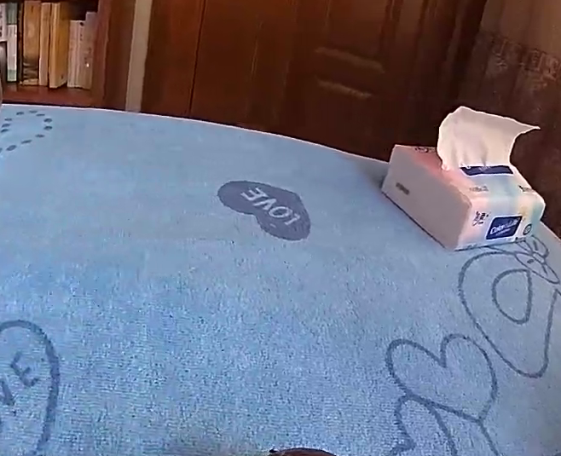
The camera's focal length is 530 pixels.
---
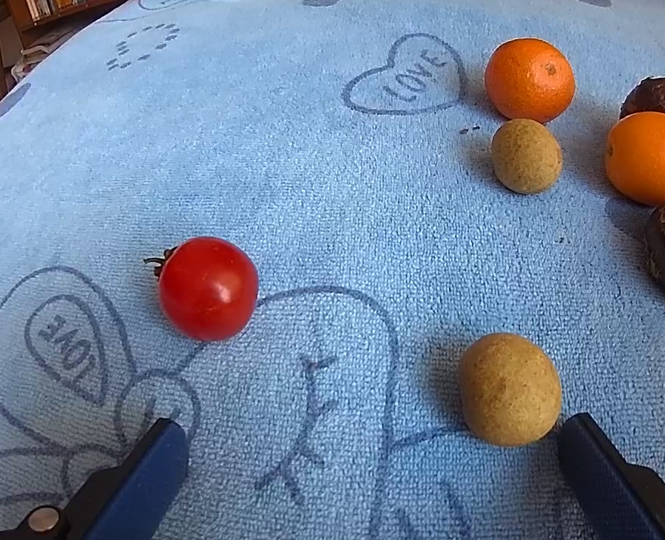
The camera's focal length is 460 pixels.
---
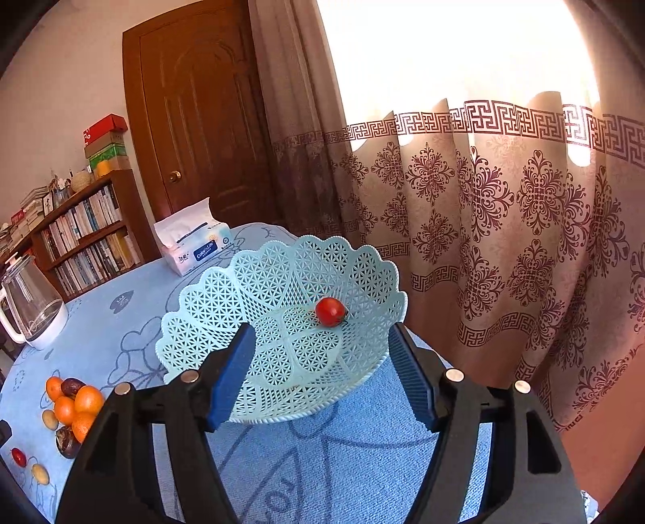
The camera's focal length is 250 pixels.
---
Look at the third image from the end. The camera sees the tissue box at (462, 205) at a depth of 0.385m.
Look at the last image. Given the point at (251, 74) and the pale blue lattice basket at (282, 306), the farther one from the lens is the point at (251, 74).
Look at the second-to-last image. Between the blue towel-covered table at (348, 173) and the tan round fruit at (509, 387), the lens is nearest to the tan round fruit.
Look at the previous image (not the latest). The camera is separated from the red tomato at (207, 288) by 0.117m.
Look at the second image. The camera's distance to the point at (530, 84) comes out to 0.161m.
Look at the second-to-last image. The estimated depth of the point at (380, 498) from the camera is 0.097m.
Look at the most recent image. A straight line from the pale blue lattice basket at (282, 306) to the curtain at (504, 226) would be 0.343m long.
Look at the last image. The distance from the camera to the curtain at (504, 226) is 0.299m.
